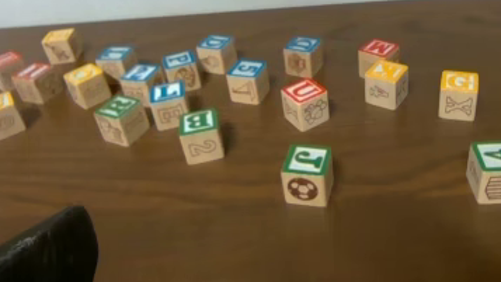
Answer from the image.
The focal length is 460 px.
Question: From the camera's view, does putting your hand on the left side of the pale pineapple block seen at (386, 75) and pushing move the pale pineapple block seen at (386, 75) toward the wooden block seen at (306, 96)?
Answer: no

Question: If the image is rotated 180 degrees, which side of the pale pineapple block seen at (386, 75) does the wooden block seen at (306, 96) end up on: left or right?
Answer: right

